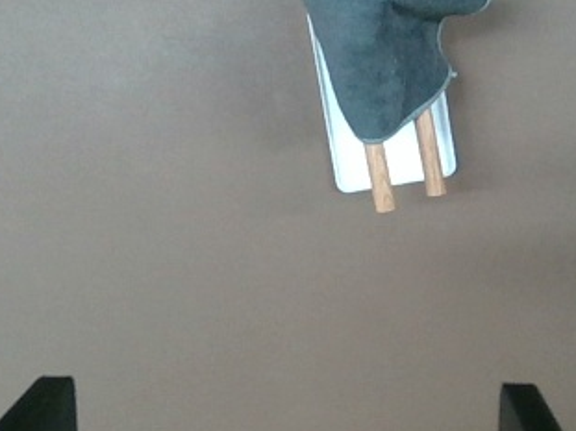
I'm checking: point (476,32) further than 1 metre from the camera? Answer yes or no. No
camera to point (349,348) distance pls 0.669 metres
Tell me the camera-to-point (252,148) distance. 0.646 metres
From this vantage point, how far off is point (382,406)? 0.675 metres
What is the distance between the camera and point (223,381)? 0.690 metres
